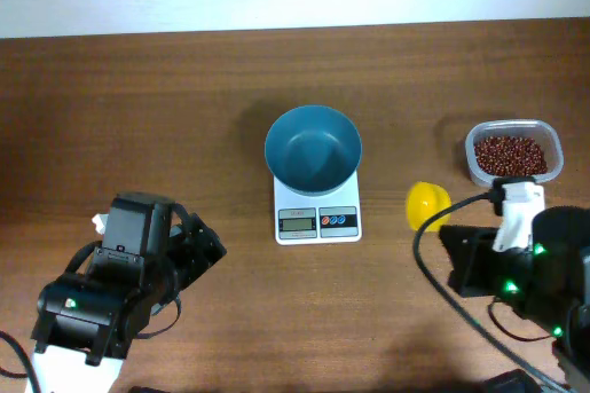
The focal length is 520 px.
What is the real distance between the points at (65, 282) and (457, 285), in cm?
38.1
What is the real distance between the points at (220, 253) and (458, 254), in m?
0.284
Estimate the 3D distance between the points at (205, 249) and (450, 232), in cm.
29.6
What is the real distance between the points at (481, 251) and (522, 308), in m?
0.066
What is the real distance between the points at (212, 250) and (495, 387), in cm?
41.5
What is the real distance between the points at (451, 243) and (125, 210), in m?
0.371
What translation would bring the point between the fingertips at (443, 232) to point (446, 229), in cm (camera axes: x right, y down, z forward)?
0.0, -0.4, -1.1
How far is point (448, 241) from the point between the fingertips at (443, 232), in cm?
1.9
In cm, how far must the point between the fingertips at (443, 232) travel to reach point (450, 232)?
2.1
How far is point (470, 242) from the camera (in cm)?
53.4
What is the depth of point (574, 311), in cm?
43.3
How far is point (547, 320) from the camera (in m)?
0.477
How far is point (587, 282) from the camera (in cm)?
41.8
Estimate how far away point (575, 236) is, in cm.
42.7
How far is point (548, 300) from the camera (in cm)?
47.8
